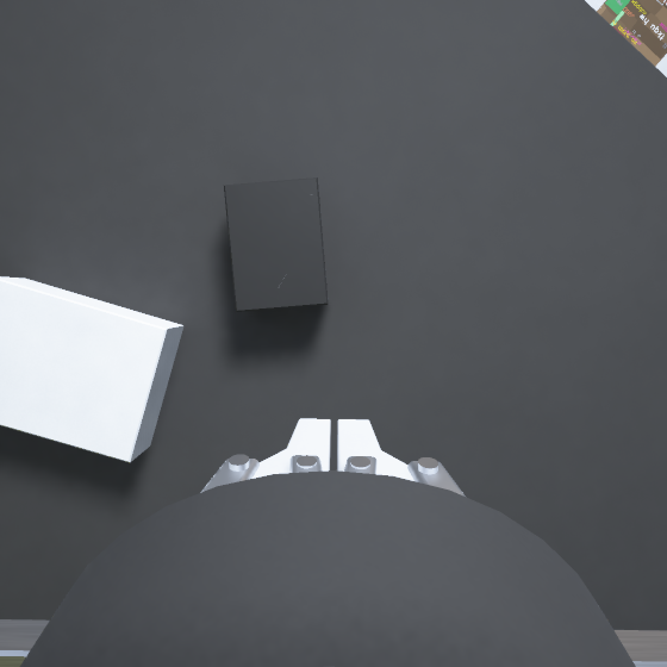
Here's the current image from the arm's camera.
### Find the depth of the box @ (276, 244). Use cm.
24.7

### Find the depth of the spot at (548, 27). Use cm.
26.8

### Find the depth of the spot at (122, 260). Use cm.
27.5

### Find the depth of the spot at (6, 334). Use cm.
24.7

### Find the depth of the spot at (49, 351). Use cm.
24.8

